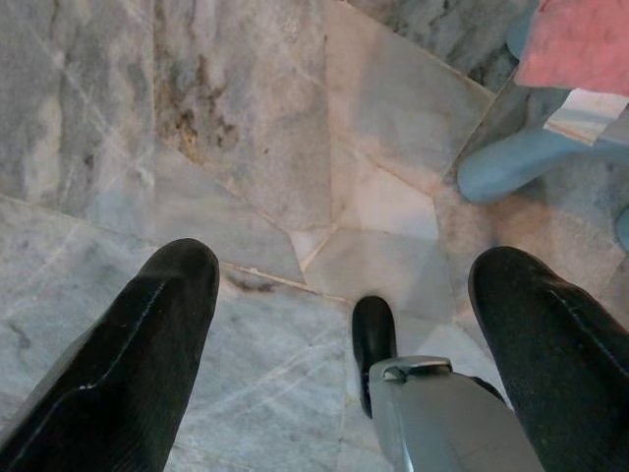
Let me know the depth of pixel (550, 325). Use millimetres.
72 millimetres
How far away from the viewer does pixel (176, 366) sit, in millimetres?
74 millimetres
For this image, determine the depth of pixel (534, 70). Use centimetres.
32.3 centimetres
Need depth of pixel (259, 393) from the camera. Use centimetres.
65.9 centimetres
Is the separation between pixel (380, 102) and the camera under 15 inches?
no
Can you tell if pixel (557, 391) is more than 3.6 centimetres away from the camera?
yes
